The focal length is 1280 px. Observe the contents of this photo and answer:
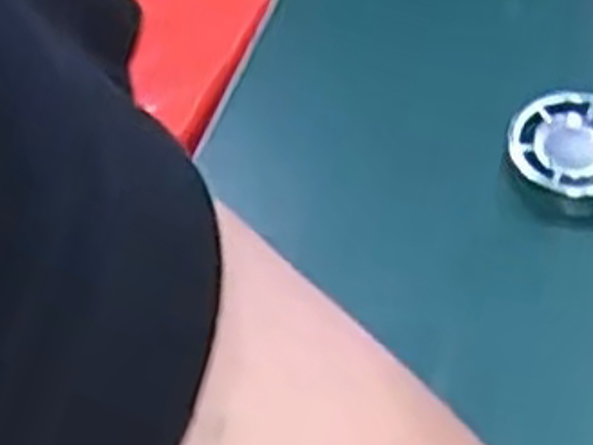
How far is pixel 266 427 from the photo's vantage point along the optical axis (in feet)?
0.716

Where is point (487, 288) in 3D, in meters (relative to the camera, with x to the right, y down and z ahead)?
(0.060, 0.021, 0.407)

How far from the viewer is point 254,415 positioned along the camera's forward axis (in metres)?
0.216

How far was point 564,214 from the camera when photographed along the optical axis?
1.251 feet

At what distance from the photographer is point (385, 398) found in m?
0.239

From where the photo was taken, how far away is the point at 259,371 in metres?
0.220

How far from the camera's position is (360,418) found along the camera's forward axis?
232mm

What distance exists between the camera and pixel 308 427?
22.4 centimetres

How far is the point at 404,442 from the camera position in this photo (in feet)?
0.778

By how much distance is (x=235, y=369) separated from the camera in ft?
0.706

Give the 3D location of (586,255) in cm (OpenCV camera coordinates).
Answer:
(8.6, 1.0, 38.2)
